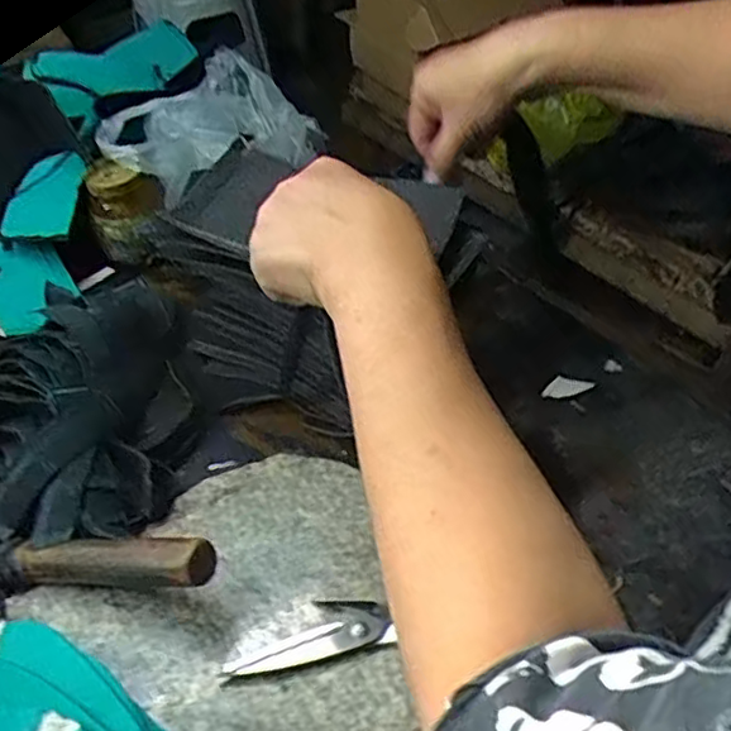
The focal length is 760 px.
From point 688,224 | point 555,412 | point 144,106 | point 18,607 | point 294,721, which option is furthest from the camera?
point 688,224

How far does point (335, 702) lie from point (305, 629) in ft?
0.148

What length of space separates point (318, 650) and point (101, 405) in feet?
0.810

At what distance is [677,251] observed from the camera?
112.6 centimetres

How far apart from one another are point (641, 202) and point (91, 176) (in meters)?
0.803

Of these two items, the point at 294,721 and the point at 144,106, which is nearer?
the point at 294,721

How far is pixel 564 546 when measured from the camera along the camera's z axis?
10.22 inches

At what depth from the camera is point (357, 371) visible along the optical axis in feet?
1.049

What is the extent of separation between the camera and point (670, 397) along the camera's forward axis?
0.577 meters

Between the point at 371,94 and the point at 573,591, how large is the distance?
1.471m

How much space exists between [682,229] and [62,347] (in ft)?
2.962

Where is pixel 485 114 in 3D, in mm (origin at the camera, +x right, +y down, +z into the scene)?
(73, -154, 467)

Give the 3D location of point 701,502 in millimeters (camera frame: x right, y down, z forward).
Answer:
(226, 92, 515)

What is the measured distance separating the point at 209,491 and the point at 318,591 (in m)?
0.112

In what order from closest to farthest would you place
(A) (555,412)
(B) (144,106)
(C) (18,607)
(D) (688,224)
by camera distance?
(C) (18,607) < (A) (555,412) < (B) (144,106) < (D) (688,224)

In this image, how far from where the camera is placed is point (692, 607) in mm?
464

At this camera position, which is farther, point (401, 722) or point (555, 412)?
point (555, 412)

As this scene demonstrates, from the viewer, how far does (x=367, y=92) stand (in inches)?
61.80

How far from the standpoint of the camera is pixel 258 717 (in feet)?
1.370

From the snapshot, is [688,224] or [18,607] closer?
[18,607]

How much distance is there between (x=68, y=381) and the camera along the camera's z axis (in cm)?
55.8

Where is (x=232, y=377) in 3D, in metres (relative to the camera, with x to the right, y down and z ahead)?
(-0.108, 0.010, 0.621)

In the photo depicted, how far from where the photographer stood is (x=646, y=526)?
0.508 meters
